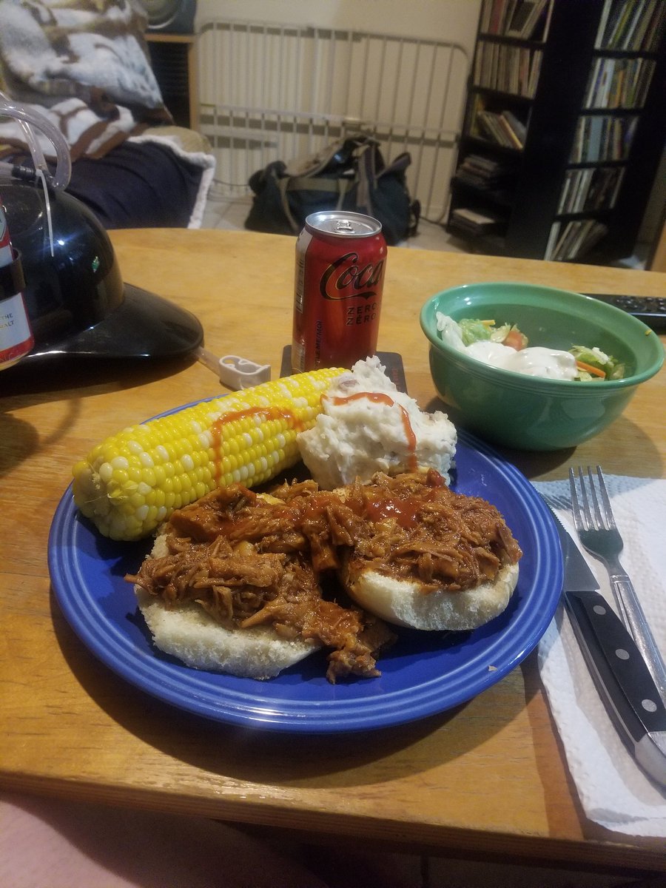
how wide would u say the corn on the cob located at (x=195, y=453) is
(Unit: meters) 0.050
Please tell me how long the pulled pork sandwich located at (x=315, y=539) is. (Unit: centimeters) 19.8
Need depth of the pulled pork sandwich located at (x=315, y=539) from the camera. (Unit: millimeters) 434
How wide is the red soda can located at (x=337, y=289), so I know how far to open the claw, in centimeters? 6.3
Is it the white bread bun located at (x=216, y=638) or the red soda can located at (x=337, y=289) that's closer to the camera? white bread bun
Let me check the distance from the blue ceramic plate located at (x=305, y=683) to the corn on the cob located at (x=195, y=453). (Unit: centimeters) 16.3
